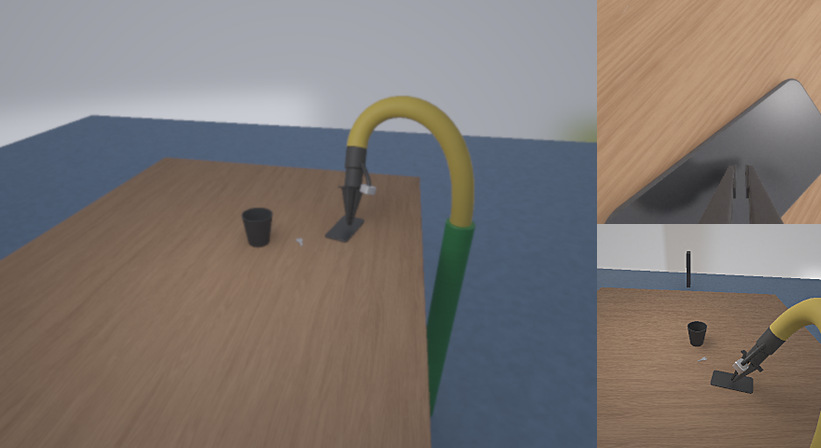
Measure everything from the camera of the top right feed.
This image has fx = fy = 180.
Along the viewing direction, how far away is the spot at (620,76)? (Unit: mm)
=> 127 mm or so.
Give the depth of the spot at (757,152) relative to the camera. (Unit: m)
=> 0.128 m.
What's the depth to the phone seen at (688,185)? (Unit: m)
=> Depth: 0.122 m.
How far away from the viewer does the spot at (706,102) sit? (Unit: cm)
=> Looks like 13.3 cm.
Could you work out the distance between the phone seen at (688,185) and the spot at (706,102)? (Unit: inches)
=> I'd say 2.2 in.
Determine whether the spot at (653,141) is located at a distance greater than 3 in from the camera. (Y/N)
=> Y
